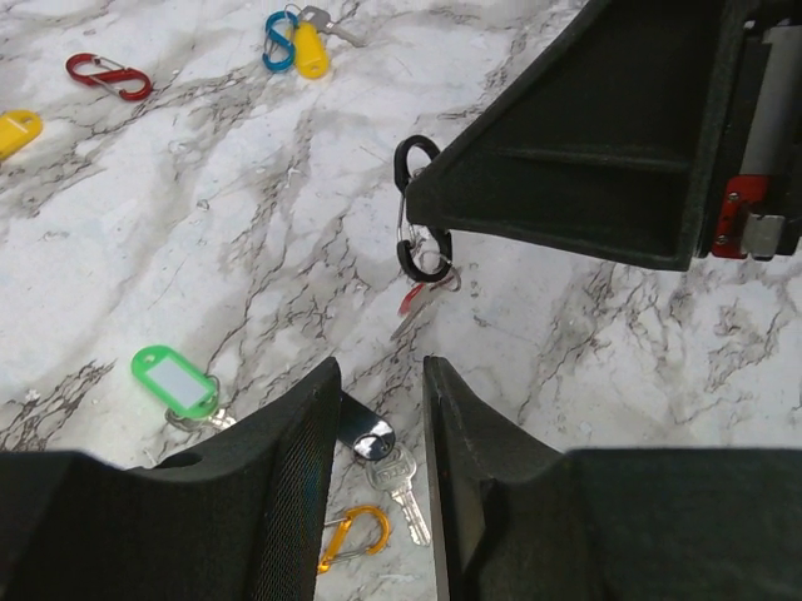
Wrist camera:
Which way should I slide the picture under the crop box to centre the yellow key tag @ [20, 125], right or left?
(a) left (b) right
b
If this photo were flipped top to bottom, which half would the yellow key tag @ [20, 125] appear in, right or left?
(a) right (b) left
b
To tow the green-tagged key @ [184, 388] closer to the centre of the photo, which side of it should the rope be tied to, right or left?
(a) right (b) left
a
In the camera view, does sliding the silver key @ [391, 475] toward the red clip @ [109, 75] mean moving it left or right?
(a) right (b) left
b
Once the photo is flipped top to bottom, which side of the frame holds the green-tagged key @ [184, 388], right or left?
(a) right (b) left
b
